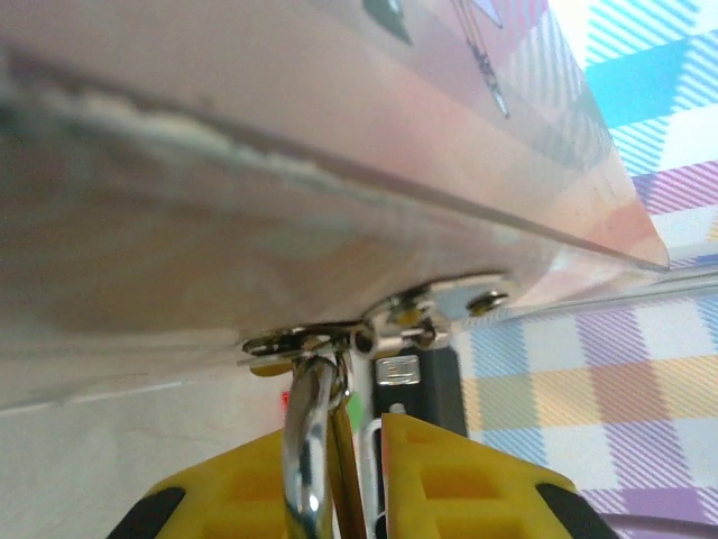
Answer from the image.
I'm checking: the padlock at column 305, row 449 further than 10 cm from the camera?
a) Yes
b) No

b

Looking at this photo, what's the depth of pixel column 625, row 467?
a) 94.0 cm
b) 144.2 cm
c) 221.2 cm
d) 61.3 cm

d

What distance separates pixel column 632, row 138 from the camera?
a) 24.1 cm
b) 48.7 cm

b

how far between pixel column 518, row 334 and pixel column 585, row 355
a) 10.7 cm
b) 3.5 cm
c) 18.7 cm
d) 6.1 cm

a

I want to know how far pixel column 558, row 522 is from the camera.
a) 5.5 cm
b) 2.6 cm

a

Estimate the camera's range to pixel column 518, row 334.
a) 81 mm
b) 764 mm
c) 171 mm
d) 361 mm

b

